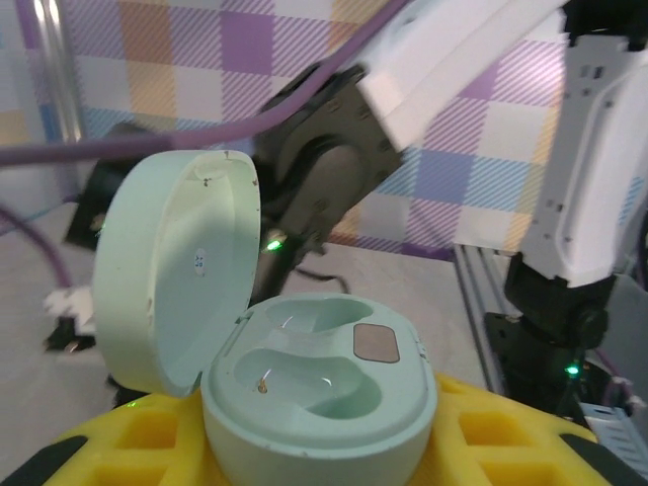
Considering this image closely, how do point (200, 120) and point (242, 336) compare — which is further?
point (200, 120)

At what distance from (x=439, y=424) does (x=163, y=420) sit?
0.154 feet

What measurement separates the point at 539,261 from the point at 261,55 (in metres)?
0.522

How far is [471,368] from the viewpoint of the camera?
44.7 cm

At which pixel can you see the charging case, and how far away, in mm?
[322, 400], 66 mm

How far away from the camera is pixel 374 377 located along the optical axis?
0.066 metres

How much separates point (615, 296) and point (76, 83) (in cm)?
97.6

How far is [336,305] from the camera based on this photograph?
98 mm

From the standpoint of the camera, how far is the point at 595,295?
348 mm

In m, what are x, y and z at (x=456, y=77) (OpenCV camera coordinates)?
(0.074, -0.089, 0.211)

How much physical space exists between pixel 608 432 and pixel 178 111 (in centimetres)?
75.5

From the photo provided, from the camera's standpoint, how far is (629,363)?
0.479m

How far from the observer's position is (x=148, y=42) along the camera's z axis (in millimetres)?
665

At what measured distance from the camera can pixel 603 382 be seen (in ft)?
1.460

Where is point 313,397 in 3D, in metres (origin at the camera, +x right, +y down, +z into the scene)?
(-0.001, 0.026, 0.066)

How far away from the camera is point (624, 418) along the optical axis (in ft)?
1.321

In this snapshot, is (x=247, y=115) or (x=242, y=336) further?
(x=247, y=115)

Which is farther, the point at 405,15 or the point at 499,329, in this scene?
the point at 499,329
